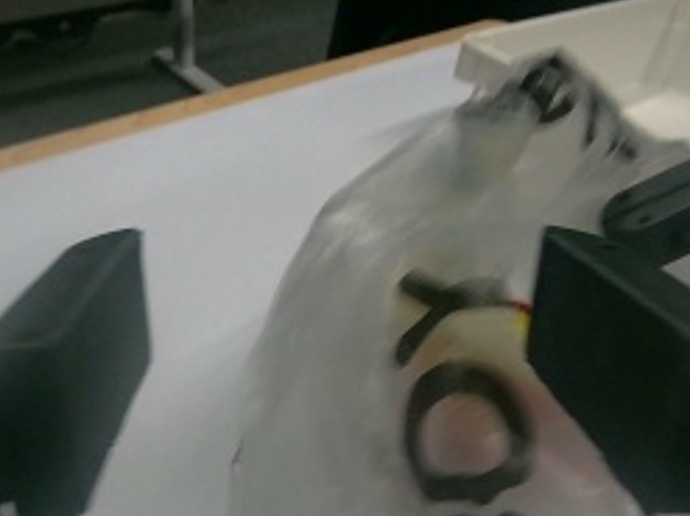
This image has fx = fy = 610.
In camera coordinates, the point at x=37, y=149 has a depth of 37.8 cm.
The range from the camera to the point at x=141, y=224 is 32.7 cm.
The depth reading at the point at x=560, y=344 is 10.0 cm.
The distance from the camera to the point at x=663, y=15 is 52.7 cm.
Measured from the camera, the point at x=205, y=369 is 25.9 cm away.
